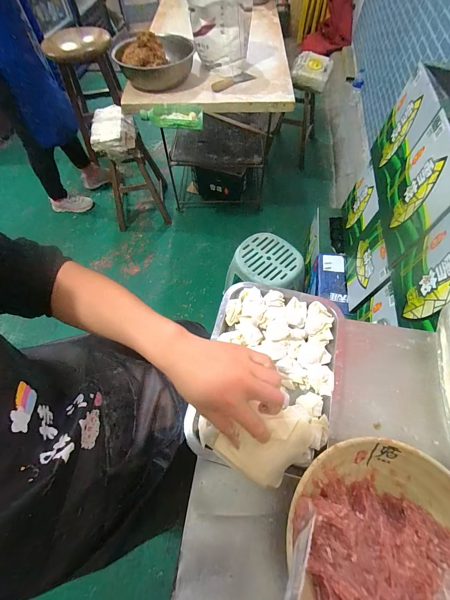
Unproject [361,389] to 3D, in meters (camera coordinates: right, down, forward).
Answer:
(0.191, 0.126, 0.375)

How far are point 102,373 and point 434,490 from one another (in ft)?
1.47

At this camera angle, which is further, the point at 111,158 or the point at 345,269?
the point at 111,158

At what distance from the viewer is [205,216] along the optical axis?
170.3cm

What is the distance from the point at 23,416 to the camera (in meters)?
0.25

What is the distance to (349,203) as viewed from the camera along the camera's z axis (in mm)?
1171

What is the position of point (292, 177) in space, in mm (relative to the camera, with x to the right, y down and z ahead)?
(462, -832, 1820)

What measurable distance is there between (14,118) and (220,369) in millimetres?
1588

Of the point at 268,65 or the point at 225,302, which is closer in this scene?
the point at 225,302

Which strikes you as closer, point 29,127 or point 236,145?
point 29,127

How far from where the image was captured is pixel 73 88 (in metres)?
1.58

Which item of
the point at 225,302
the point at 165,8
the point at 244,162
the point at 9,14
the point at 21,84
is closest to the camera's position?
the point at 225,302

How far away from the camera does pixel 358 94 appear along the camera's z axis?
1931mm

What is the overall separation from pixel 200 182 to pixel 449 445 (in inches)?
69.09

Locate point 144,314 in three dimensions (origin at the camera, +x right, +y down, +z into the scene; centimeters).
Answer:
(-9.5, 1.7, 31.7)

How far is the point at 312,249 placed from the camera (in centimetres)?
132.9

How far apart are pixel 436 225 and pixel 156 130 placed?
80.75 inches

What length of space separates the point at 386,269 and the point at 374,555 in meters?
0.69

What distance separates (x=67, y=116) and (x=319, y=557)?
1.92m

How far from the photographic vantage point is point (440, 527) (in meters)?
0.27

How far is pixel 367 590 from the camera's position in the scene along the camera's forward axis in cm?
24.3

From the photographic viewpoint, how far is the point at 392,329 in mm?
410

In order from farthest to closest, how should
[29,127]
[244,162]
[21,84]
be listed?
[244,162], [29,127], [21,84]
